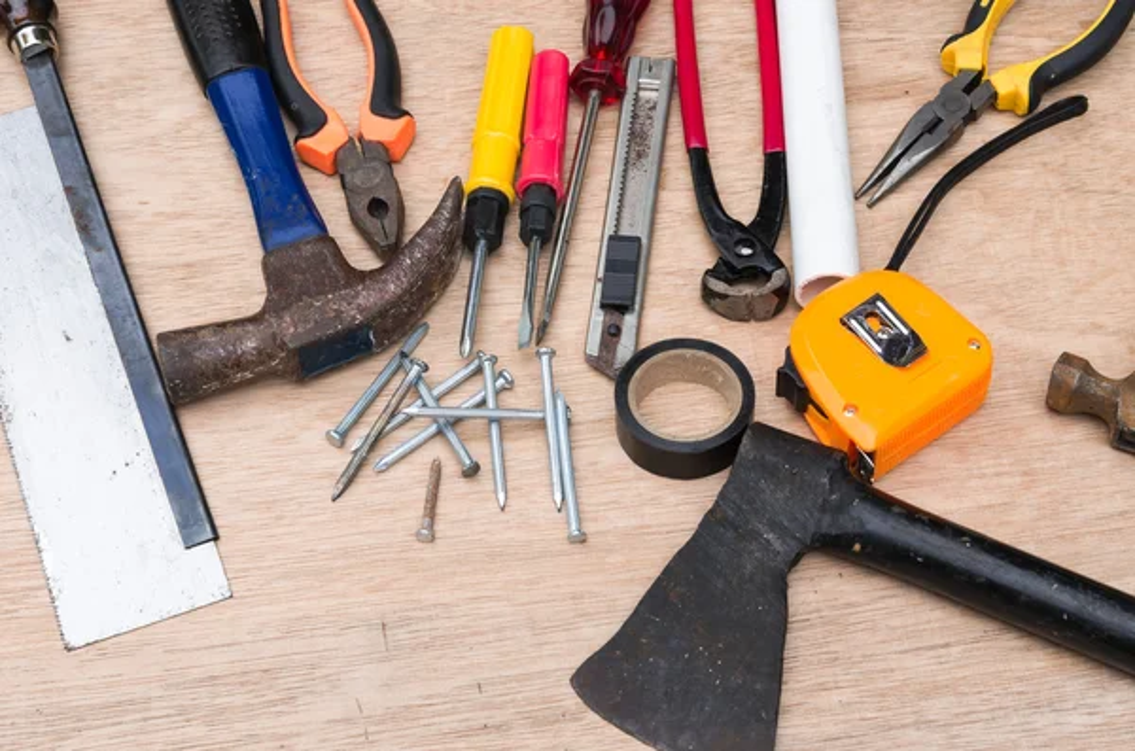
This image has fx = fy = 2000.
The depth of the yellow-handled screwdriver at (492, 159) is 940 millimeters.
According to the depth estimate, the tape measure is 863 millimeters from the camera.
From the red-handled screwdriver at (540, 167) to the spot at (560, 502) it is 165 millimeters.
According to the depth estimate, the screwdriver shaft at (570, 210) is 943 millimeters from the camera.
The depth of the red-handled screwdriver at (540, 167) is 936 millimeters.
